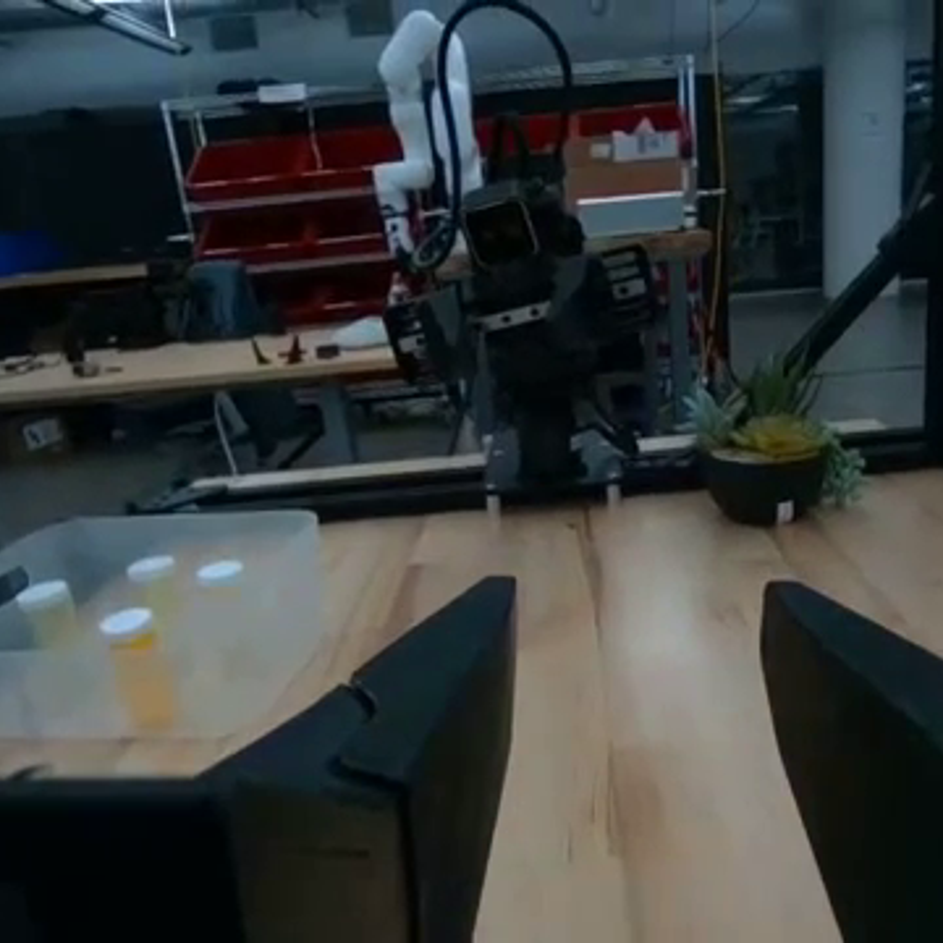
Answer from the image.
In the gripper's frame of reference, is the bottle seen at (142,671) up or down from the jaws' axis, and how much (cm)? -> down: 19.5
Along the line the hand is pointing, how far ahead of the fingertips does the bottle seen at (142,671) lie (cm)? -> 29.1
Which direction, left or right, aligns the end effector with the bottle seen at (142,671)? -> left
